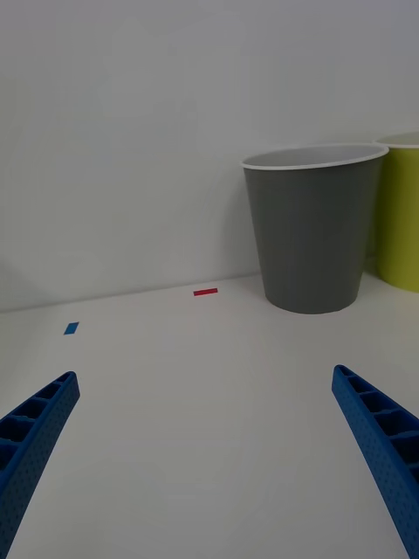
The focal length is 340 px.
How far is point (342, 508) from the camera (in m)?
0.273
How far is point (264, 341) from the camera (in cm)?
48.8
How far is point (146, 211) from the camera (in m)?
0.618
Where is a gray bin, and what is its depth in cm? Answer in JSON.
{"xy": [310, 235], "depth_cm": 46.8}
